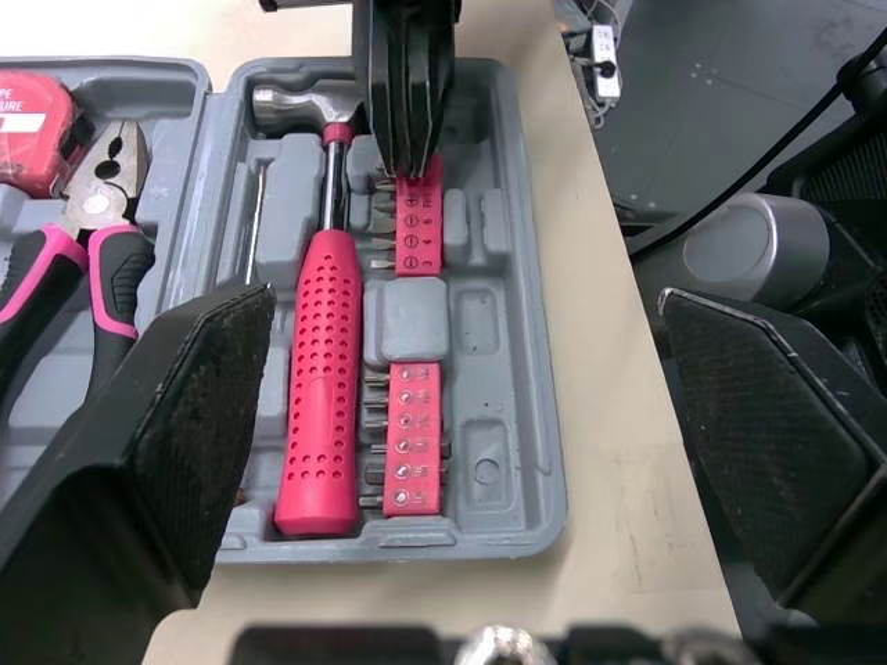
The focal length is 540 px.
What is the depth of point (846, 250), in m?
0.35
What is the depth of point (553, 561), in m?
0.16
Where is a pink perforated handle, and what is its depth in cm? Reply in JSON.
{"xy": [319, 484], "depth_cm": 15.7}
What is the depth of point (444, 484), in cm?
16.5
